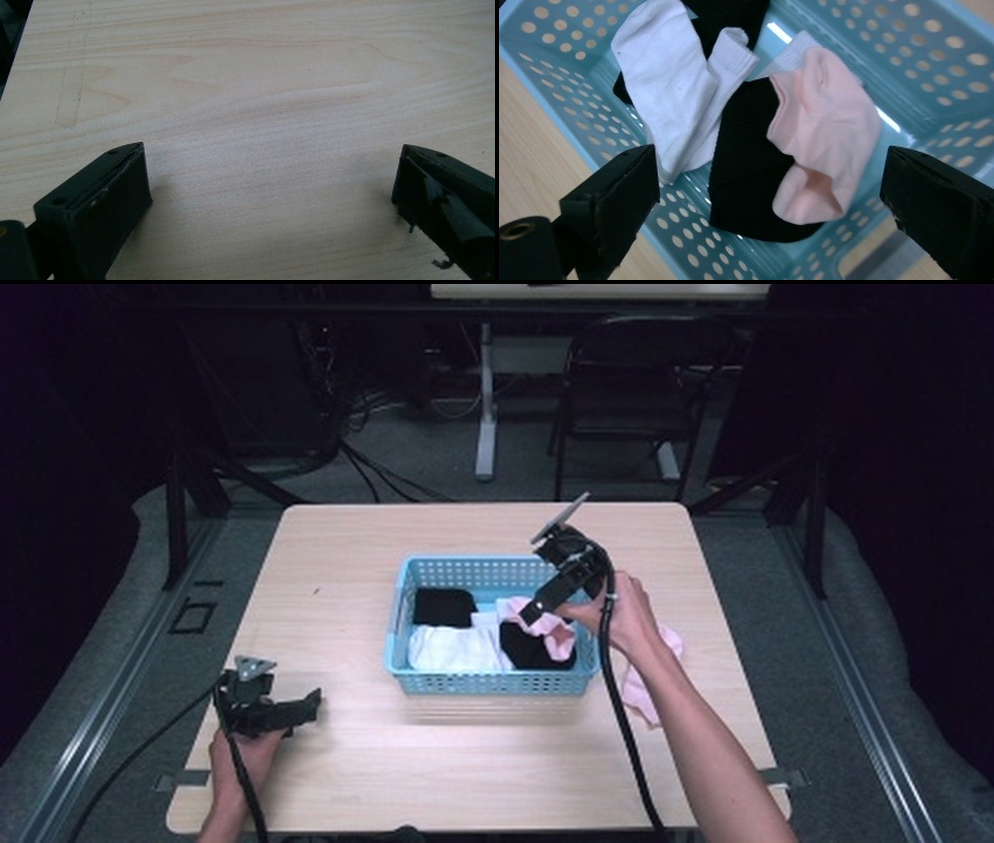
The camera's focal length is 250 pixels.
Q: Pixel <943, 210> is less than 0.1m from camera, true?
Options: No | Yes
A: Yes
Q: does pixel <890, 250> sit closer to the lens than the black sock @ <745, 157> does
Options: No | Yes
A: Yes
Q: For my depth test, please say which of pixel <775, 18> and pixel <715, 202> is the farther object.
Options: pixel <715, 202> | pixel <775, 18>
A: pixel <775, 18>
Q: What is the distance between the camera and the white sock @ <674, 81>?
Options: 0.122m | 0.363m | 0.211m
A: 0.211m
